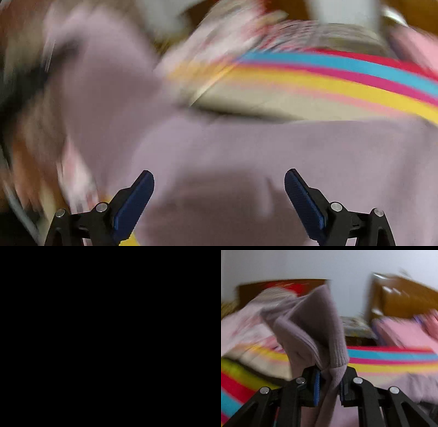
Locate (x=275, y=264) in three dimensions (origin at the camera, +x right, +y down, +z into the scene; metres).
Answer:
(-0.738, -0.975, 1.258)

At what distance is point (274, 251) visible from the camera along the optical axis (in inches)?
46.08

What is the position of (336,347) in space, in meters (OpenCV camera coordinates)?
(0.005, 0.006, 0.083)

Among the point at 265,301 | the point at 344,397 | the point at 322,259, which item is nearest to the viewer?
the point at 344,397

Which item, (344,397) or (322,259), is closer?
(344,397)

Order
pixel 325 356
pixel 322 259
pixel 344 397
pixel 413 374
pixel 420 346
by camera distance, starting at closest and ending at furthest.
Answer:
pixel 344 397, pixel 325 356, pixel 413 374, pixel 420 346, pixel 322 259

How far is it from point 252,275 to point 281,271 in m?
0.484

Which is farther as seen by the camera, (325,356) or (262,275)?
(262,275)

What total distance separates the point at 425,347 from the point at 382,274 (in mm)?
1098

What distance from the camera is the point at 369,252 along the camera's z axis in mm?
1213

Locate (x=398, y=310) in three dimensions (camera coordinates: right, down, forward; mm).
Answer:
(941, -363, 1397)

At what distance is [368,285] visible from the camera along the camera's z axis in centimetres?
142.2

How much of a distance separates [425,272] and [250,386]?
2.395m

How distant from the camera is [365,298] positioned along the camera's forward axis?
1.505 meters

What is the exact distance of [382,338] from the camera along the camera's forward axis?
1.128 m

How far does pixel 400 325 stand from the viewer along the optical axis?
1.184 meters

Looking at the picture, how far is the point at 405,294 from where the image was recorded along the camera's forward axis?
1.345 metres

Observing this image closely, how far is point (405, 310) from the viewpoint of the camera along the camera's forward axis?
1398mm

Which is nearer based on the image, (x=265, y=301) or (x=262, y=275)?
(x=265, y=301)

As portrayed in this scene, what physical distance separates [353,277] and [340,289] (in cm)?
23.5

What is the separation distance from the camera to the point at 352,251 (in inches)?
47.94

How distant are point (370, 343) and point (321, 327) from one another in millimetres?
1402

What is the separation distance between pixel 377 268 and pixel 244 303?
6.577ft
